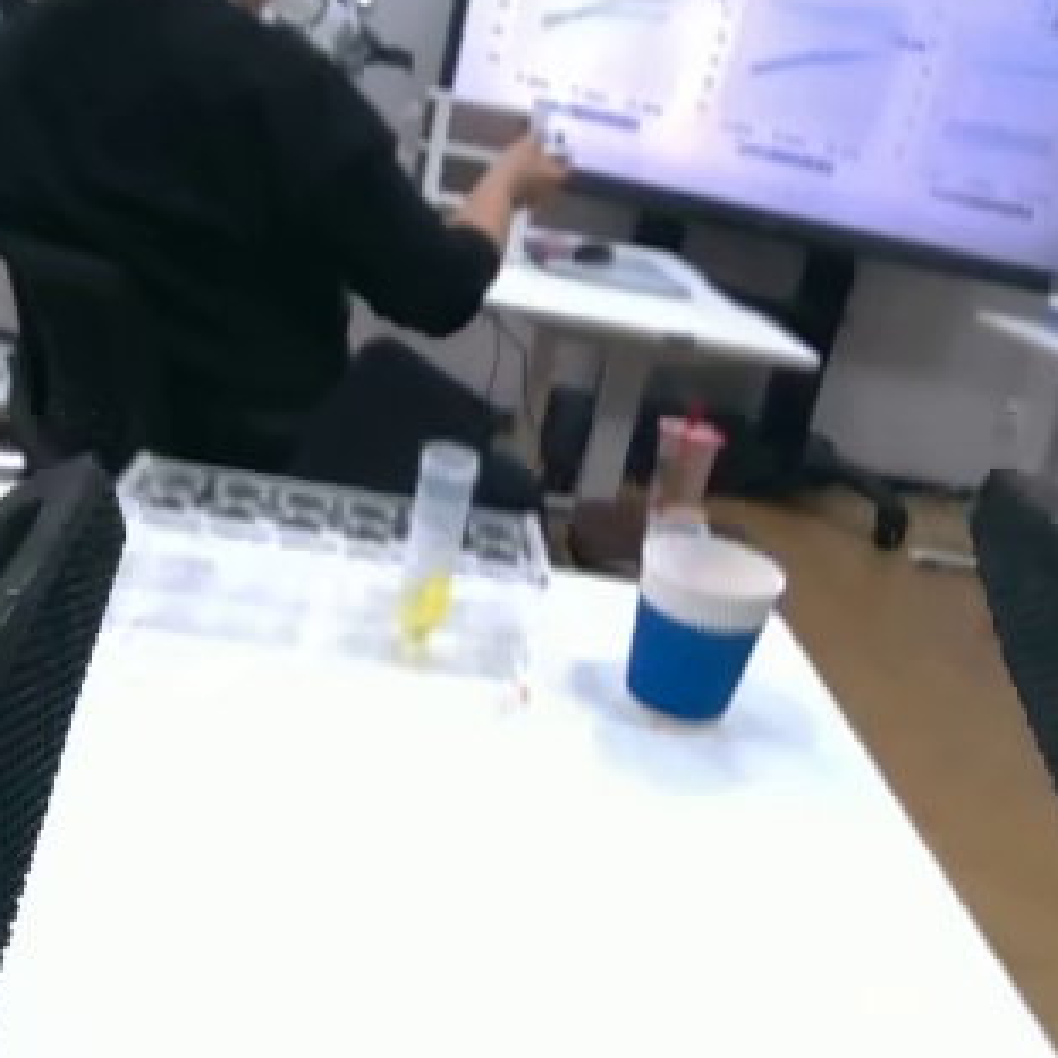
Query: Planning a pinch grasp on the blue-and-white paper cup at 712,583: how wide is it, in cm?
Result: That'd be about 6.2 centimeters.
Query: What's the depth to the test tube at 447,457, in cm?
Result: 60.1 centimeters.
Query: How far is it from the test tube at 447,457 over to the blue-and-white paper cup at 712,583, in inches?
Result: 6.3 inches or so.
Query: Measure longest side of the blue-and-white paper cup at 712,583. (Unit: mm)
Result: 100 millimeters or so.
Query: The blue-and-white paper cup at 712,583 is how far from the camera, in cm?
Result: Around 59.9 centimeters.
